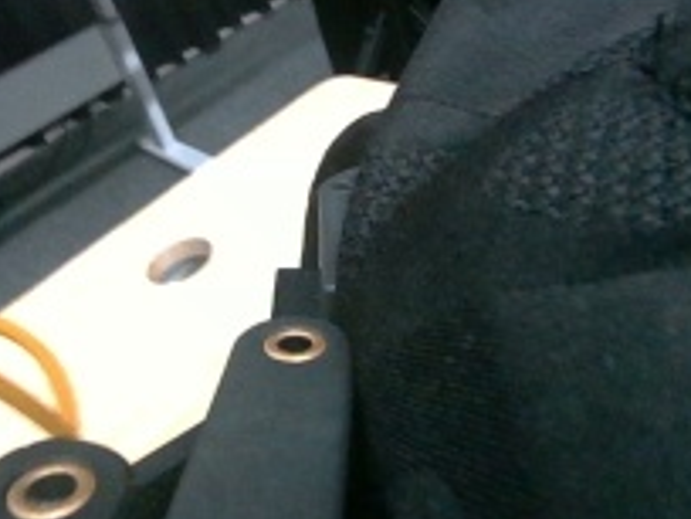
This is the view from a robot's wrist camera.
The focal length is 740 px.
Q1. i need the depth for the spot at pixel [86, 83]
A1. 174.0 centimeters.

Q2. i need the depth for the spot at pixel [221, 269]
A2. 49.1 centimeters.

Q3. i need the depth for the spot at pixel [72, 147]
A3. 211.9 centimeters.

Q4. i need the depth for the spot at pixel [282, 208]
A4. 52.7 centimeters.

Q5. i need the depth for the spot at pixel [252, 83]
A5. 216.8 centimeters.

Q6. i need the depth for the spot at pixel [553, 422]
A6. 6.3 centimeters.

